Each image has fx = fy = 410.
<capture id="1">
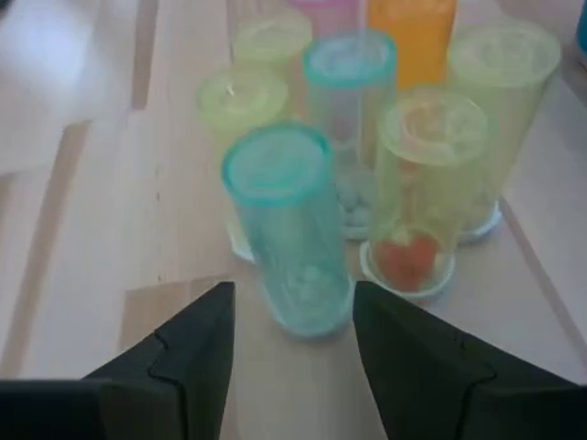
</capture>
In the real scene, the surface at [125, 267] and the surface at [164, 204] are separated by 3.0 centimeters, point to point.
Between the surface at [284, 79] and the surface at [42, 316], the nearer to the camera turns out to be the surface at [284, 79].
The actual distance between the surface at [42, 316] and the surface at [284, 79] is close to 11.4 centimeters.
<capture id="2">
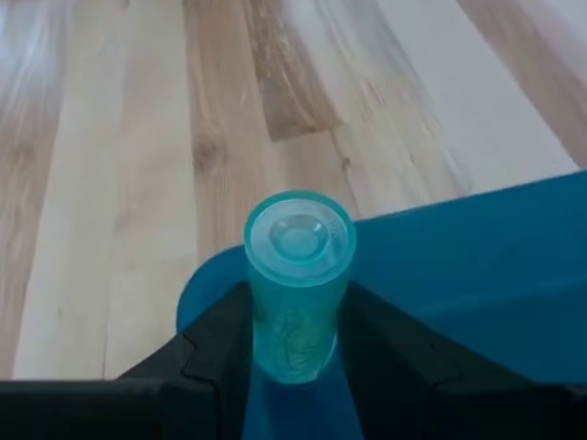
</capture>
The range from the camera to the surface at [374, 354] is 8.1 centimeters.
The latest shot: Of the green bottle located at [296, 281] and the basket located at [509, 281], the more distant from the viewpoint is the basket.
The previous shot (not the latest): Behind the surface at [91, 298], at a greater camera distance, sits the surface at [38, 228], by 2.1 centimeters.
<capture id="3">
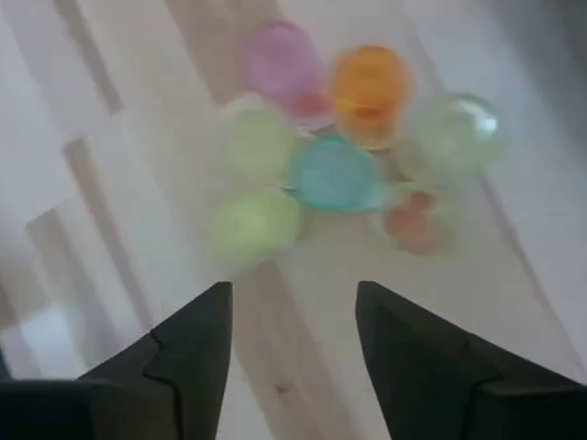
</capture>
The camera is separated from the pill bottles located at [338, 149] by 12.1 centimeters.
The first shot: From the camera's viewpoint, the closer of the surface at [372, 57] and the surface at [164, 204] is the surface at [372, 57].
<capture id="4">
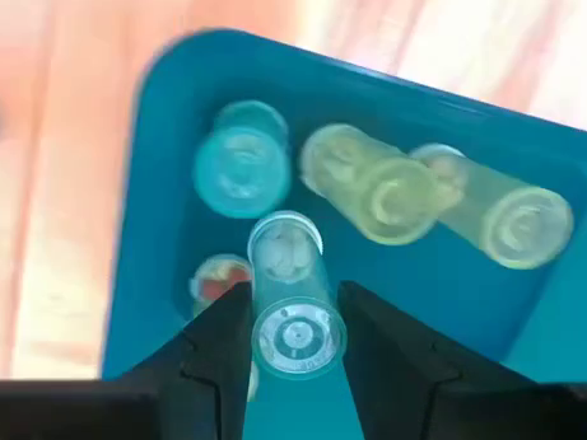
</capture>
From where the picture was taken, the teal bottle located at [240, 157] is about 9.6 centimeters away.
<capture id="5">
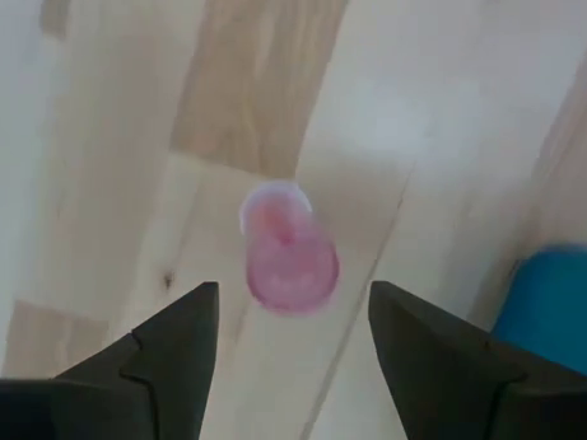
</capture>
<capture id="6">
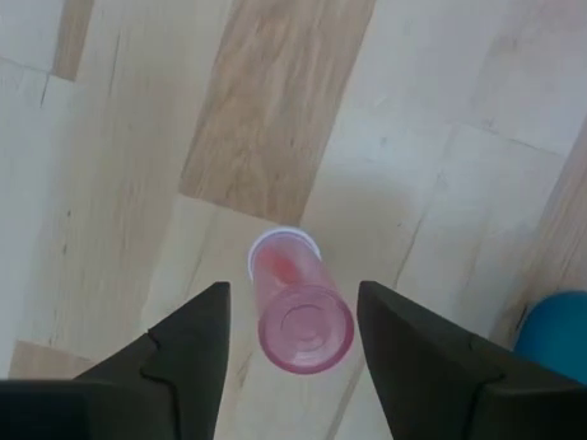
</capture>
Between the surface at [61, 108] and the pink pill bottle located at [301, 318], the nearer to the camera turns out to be the pink pill bottle located at [301, 318].
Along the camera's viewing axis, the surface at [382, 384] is 9.3 centimeters out.
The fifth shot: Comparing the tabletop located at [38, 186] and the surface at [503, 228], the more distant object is the surface at [503, 228].
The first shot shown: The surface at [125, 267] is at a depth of 14.5 centimeters.
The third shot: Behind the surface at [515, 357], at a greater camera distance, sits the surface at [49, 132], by 14.1 centimeters.
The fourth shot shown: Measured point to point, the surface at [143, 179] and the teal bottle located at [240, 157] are 2.3 centimeters apart.
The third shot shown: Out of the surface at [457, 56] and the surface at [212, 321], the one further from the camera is the surface at [457, 56].
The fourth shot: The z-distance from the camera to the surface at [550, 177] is 17.8 centimeters.
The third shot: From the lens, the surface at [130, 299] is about 20.6 centimeters away.
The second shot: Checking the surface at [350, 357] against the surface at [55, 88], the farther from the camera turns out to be the surface at [55, 88].
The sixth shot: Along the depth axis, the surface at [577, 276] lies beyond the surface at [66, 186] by 2.9 centimeters.
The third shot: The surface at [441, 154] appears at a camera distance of 11.8 centimeters.
